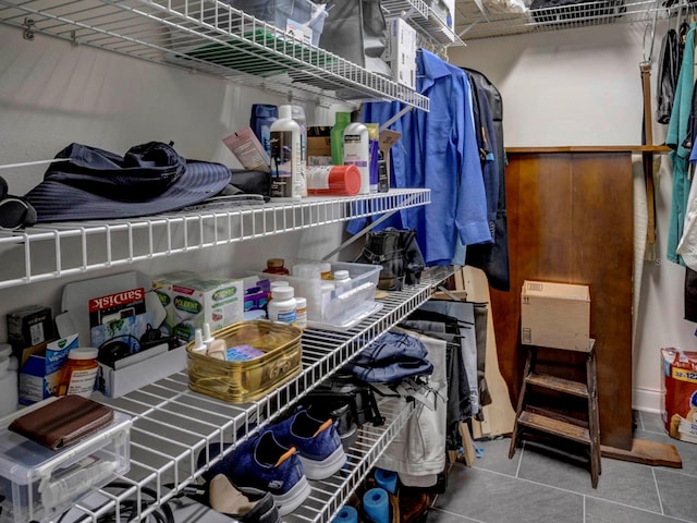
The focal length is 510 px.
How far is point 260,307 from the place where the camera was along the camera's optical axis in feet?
4.07

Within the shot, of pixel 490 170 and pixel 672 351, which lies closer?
pixel 490 170

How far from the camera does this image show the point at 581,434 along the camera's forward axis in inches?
91.4

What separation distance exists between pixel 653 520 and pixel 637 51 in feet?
7.24

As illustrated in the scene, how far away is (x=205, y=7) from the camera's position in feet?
2.80

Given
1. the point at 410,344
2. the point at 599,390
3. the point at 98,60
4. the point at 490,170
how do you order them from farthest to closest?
1. the point at 599,390
2. the point at 490,170
3. the point at 410,344
4. the point at 98,60

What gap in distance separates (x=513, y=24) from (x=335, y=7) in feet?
5.80

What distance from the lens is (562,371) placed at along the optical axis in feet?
8.41

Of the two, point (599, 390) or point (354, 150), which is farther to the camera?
point (599, 390)

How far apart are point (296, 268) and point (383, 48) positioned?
67 centimetres

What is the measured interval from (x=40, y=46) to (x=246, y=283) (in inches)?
24.4

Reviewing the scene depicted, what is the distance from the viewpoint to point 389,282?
66.3 inches

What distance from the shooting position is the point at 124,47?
1020 millimetres

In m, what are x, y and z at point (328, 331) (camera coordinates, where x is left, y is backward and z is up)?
(0.05, -1.26, -0.17)

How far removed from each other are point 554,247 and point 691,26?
3.74ft

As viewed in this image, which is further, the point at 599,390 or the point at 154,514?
the point at 599,390

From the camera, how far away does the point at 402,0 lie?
1618 millimetres

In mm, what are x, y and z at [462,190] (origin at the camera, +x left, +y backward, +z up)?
(-407, -1821, 255)

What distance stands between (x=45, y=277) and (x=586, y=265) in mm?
2478

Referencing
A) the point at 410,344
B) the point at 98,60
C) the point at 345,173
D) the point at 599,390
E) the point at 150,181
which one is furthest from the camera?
the point at 599,390

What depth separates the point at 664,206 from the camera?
2.67 m

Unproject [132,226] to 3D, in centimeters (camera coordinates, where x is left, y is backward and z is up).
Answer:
(28, -67, 5)

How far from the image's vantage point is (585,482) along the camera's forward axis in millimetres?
2191
